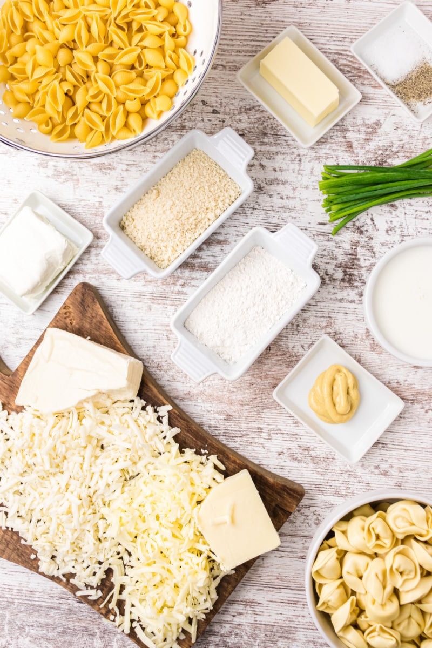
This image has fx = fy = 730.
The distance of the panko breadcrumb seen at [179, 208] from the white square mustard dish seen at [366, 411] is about 26.8 centimetres.
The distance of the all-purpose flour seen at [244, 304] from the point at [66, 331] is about 17.4 centimetres.
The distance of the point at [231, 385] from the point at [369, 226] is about 20.8 centimetres.
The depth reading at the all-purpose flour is 69.0 centimetres.
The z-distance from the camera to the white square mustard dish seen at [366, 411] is 71.2 centimetres.
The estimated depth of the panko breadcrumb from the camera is 68.9 centimetres.
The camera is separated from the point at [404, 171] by 69.0 centimetres.
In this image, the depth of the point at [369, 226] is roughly 71.6 centimetres.
